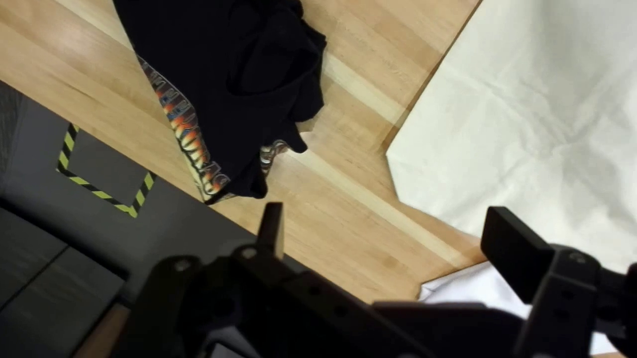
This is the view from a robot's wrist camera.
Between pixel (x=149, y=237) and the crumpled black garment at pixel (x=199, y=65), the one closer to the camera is the crumpled black garment at pixel (x=199, y=65).
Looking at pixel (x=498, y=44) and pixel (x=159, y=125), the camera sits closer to pixel (x=498, y=44).
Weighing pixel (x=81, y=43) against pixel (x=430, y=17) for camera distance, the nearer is pixel (x=430, y=17).
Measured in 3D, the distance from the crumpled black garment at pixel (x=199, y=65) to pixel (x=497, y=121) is 0.375 metres.
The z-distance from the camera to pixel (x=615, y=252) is 0.470 metres.
